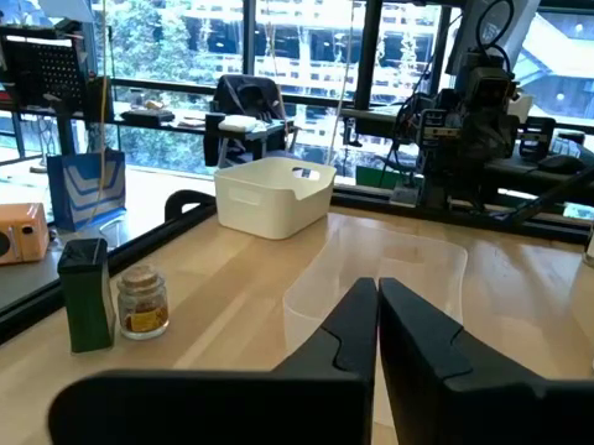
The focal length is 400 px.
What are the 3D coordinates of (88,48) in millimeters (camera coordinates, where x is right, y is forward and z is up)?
(-1199, 2406, 1004)

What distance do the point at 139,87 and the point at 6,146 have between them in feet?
4.238

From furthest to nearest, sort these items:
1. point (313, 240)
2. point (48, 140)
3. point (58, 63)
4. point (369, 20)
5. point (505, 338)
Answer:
1. point (48, 140)
2. point (58, 63)
3. point (369, 20)
4. point (313, 240)
5. point (505, 338)

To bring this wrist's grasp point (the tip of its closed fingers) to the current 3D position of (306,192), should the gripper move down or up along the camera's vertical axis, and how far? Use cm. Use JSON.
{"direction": "up", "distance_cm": 7.5}

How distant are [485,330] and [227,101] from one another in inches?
105.69

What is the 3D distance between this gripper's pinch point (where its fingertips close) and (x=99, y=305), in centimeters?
30.5

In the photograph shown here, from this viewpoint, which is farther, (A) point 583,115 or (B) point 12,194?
(B) point 12,194

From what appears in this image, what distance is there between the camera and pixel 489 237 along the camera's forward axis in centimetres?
64.9

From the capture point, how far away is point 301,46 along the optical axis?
3.054 meters

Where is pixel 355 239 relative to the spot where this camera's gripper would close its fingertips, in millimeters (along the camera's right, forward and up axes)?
(71, 492, -5)

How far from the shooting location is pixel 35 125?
11.377 ft

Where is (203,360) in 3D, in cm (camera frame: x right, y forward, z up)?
(-8.0, 35.1, -11.9)

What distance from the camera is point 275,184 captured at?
0.747 meters

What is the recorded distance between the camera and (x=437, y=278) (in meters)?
0.500

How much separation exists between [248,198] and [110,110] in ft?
6.720

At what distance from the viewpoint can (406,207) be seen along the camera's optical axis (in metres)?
0.732

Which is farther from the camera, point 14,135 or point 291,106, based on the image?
point 14,135

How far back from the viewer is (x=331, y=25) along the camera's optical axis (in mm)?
2950

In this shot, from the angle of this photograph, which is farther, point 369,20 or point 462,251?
point 369,20

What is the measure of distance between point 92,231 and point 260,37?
189.3cm

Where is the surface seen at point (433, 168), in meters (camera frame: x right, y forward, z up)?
(0.247, 0.708, 0.097)

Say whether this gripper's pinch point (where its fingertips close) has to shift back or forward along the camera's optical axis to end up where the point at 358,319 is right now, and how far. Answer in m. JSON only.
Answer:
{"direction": "back", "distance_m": 0.031}

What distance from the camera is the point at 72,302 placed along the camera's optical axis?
1.110ft

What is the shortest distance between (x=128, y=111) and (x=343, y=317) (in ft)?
8.037

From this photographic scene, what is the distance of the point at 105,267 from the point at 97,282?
2.2 cm

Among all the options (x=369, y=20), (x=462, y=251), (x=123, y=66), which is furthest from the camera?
(x=123, y=66)

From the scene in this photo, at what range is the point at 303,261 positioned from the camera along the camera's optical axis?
54.3 centimetres
